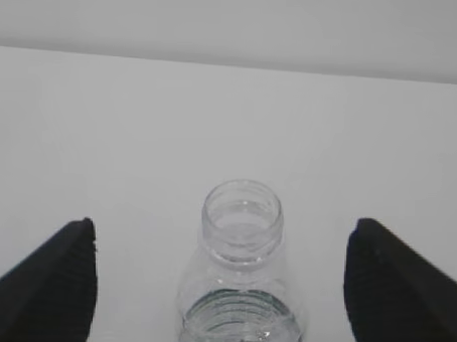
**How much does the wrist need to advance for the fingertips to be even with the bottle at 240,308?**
Still 2.0 in.

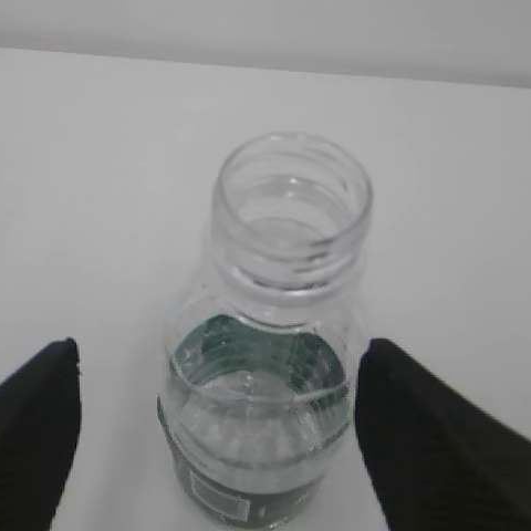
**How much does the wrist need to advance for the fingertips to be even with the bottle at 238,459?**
Still 0.7 in.

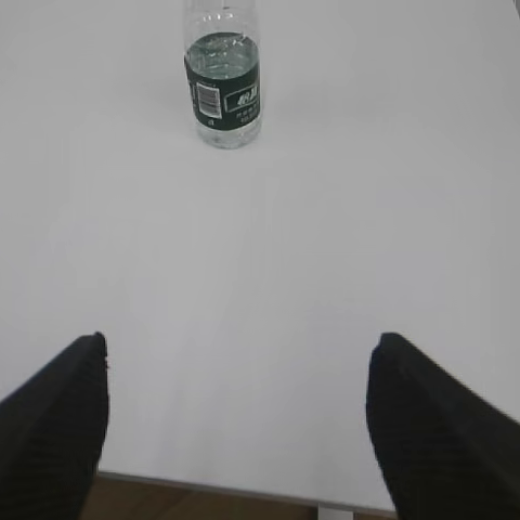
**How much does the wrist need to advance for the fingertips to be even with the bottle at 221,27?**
Still 13.0 in.

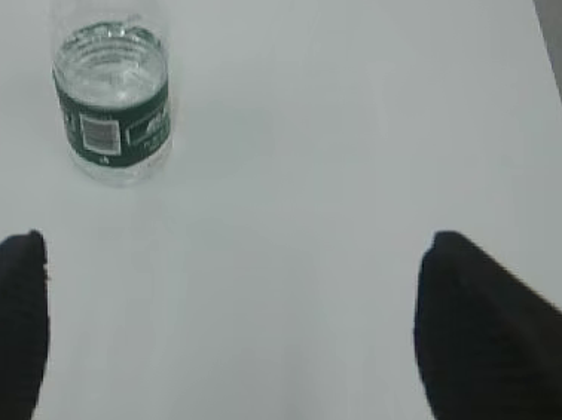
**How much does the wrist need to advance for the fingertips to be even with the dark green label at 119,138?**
Still 9.6 in.

